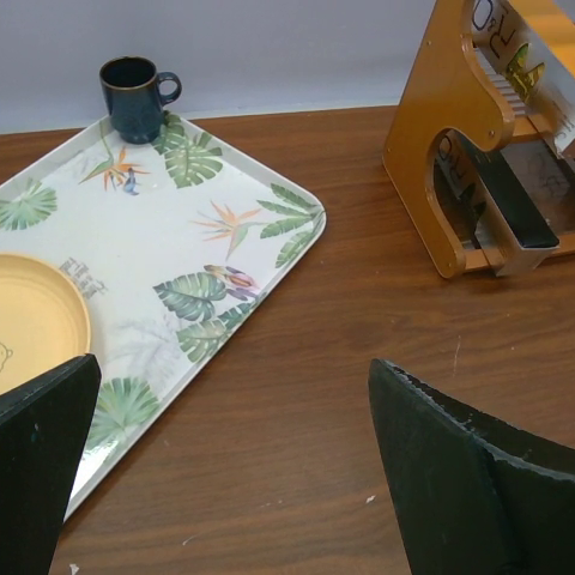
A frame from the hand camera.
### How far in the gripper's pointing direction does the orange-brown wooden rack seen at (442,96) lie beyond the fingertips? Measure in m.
0.341 m

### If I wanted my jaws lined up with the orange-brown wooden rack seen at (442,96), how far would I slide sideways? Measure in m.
Right: 0.182 m

